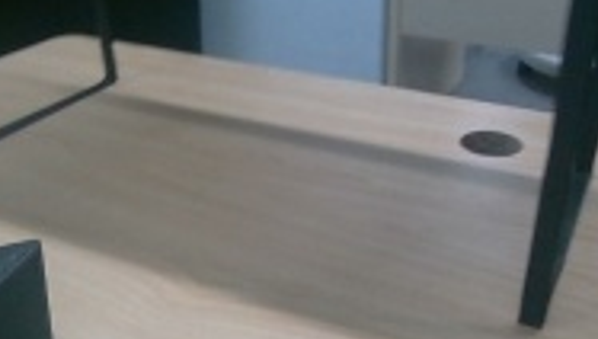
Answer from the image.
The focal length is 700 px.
1. How far away from the viewer does pixel (x=471, y=14) sit, in metres? Just the number.
1.82
2. Looking at this photo, would you say pixel (x=231, y=59) is nearer to the camera than pixel (x=350, y=199)? Yes or no?
no
3. which is nearer, pixel (x=4, y=116) or pixel (x=551, y=33)
pixel (x=4, y=116)
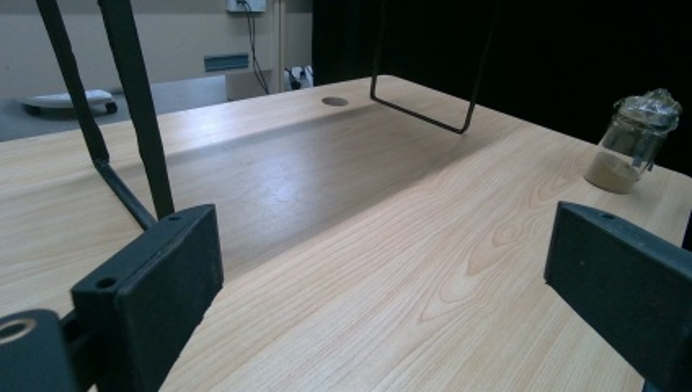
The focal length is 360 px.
4. How far away from the viewer does pixel (x=247, y=106) sit, in metres? Just the number.
0.71
5. Looking at this photo, would you say pixel (x=673, y=365) is nearer to the camera than pixel (x=212, y=307)? Yes or no?
yes
6. which is nearer, pixel (x=284, y=102) or pixel (x=643, y=237)
pixel (x=643, y=237)
